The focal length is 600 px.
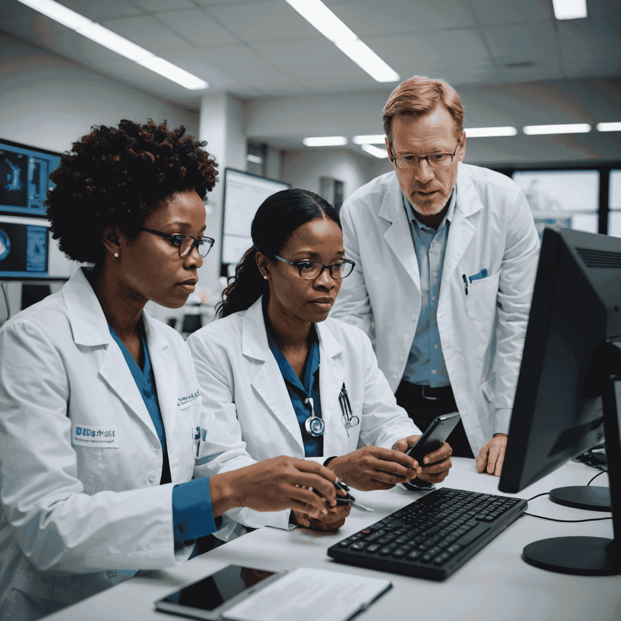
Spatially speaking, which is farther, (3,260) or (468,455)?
(3,260)

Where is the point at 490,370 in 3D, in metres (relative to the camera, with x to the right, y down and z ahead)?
(0.59, 0.20, 1.98)

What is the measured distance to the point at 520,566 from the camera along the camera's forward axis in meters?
0.85

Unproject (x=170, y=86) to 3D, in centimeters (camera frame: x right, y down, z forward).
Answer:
(-142, -227, 611)

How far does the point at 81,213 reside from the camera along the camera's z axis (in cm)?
116

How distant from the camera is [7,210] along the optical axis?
3170 millimetres

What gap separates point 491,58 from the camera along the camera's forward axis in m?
5.17

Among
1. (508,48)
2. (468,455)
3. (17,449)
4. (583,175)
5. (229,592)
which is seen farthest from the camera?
(583,175)

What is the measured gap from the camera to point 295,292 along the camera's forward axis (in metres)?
1.48

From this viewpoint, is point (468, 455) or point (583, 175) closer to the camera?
point (468, 455)

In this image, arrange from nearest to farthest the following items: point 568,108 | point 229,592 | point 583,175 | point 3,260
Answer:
point 229,592 < point 3,260 < point 568,108 < point 583,175

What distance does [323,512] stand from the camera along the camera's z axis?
0.91m

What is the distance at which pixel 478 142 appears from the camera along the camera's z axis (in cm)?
720

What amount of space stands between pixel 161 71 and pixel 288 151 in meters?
2.69

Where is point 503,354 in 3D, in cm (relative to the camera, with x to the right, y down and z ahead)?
(60, 14, 187)

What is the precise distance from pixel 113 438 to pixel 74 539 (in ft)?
0.74

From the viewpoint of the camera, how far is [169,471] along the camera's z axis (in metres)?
1.14

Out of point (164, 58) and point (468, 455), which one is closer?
point (468, 455)

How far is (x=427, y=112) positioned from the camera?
171 centimetres

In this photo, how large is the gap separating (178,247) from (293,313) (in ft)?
1.44

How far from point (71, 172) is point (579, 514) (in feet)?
3.77

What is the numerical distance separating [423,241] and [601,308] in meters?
1.17

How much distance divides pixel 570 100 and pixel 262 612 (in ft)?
20.6
